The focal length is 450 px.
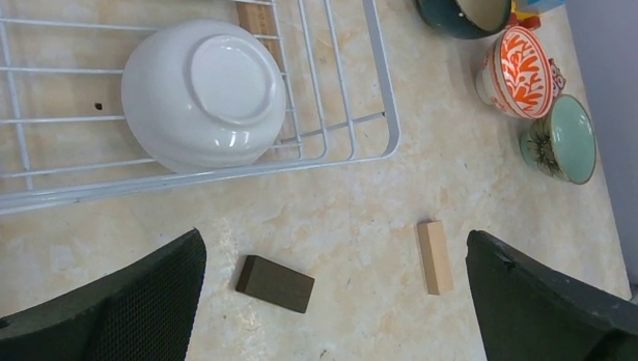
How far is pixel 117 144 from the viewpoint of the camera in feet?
1.031

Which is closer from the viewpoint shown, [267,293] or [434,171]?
[267,293]

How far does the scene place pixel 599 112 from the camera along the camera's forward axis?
79.2 centimetres

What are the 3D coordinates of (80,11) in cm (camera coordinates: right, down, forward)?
(-16.3, -11.5, 31.2)

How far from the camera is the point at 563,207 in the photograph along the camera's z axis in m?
0.654

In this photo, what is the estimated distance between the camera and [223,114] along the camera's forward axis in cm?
27.9

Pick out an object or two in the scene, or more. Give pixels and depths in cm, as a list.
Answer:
- upside-down white bowl (204,91): 27.3 cm

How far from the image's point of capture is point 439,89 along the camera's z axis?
0.522 meters

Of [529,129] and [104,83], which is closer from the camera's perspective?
[104,83]

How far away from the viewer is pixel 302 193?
396 millimetres

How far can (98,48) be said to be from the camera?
0.316m

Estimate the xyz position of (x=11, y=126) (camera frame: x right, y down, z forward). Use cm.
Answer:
(-18.9, -3.4, 28.1)

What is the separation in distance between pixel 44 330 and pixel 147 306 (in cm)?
3.4

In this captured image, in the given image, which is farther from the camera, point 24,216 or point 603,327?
point 24,216

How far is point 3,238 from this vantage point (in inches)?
10.66

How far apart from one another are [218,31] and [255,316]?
21.3 centimetres

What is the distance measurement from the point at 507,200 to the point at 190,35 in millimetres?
455

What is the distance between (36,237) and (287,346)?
19.9 centimetres
